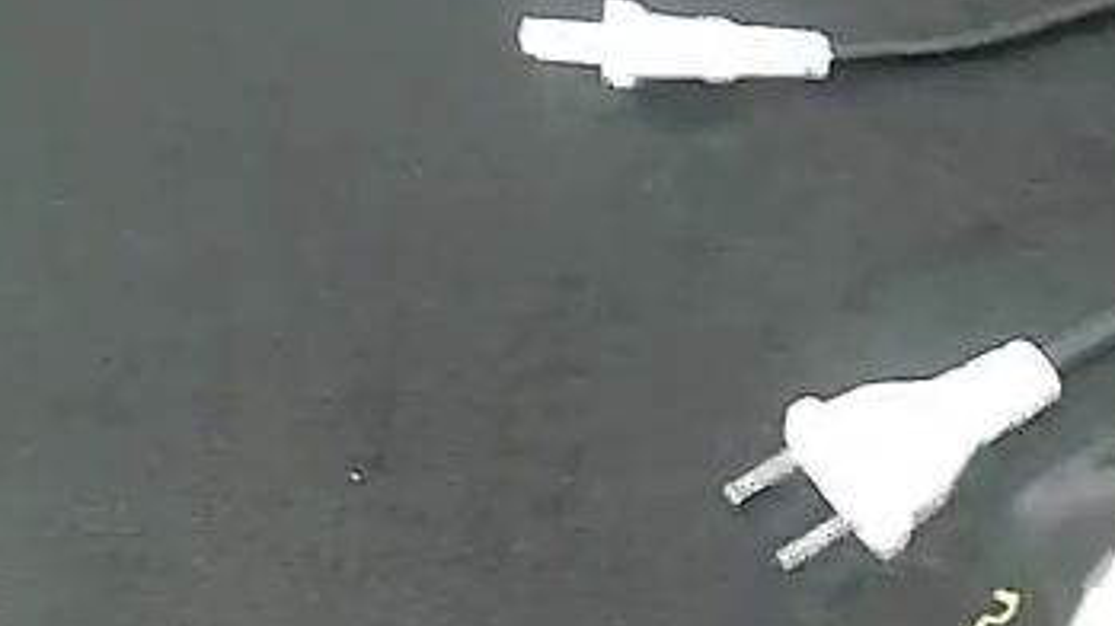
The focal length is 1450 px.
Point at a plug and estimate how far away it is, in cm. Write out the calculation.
Location: (883, 448)
Edges: (847, 392), (946, 496)
Size in the image = sqrt((946 - 847)**2 + (496 - 392)**2) = 144 px
True size ~ 2.2 cm
Distance = focal length * true size / size in the image = 1450 * 2.2 / 144 = 22.2 cm
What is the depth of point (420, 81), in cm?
29.4
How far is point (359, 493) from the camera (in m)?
0.245
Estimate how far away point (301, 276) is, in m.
0.273
